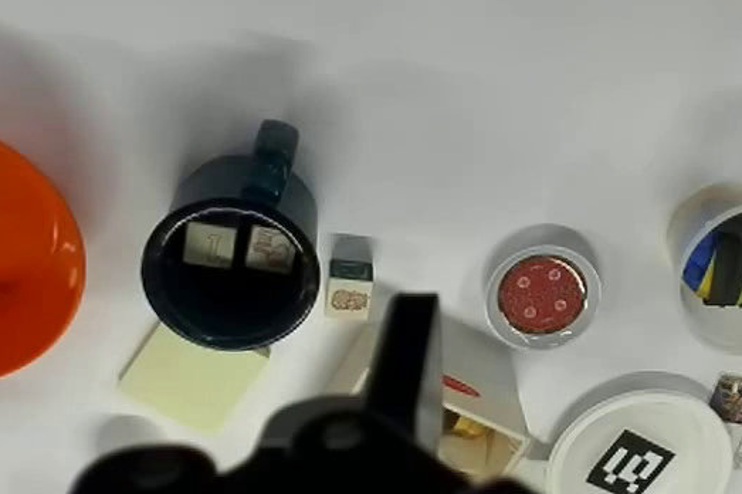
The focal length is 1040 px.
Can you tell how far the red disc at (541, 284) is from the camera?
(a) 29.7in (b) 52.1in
(a) 29.7in
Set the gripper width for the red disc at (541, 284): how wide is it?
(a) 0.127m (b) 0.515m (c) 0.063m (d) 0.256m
(c) 0.063m
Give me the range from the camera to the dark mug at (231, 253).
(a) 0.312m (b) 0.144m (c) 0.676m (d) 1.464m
(c) 0.676m
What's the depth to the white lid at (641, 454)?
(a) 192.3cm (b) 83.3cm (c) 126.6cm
(b) 83.3cm
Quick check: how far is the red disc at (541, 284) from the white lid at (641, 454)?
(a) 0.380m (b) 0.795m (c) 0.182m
(c) 0.182m
